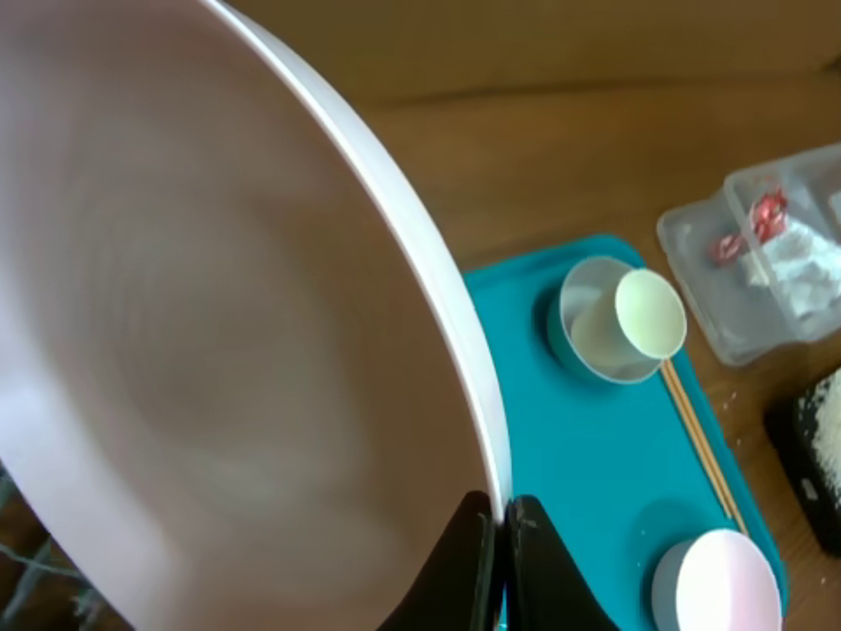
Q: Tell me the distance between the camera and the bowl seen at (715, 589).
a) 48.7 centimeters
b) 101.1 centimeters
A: a)
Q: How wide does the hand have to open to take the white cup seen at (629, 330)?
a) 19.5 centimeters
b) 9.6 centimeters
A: b)
